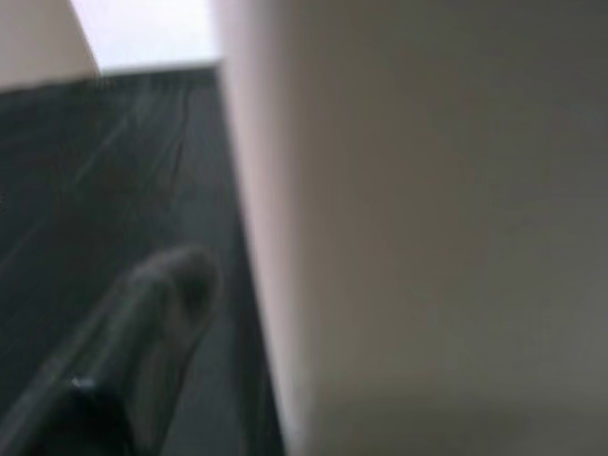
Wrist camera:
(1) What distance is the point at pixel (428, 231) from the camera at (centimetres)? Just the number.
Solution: 5.7
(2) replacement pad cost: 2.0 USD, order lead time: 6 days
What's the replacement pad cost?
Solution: The replacement pad costs 2.0 USD.
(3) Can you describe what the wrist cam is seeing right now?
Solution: The view is blurry, with a large plain grey-beige surface filling most of the right side. On the left there's a dark, slightly creased surface, with a bright patch above it. A dark, rounded finger-like shape pokes in from the lower left.
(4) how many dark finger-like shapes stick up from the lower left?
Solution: There is one.
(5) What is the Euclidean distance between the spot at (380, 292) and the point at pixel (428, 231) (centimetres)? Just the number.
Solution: 1.3
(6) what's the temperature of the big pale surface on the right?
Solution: Can't tell from a photo.
